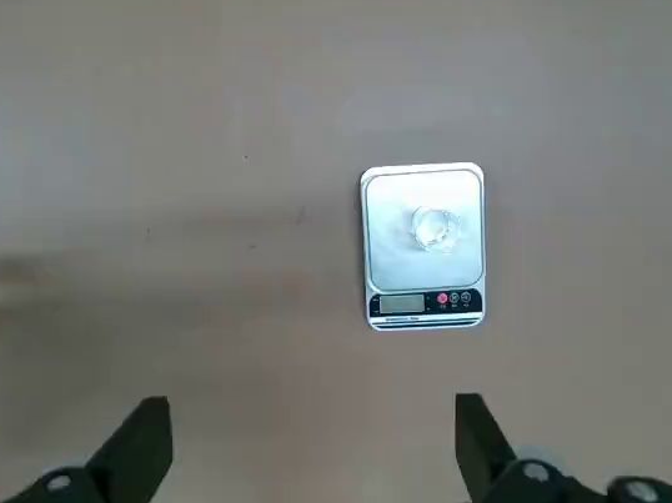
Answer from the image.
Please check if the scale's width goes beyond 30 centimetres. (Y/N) N
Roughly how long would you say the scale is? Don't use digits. Twenty centimetres
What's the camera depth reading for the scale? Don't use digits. Fifty-seven centimetres
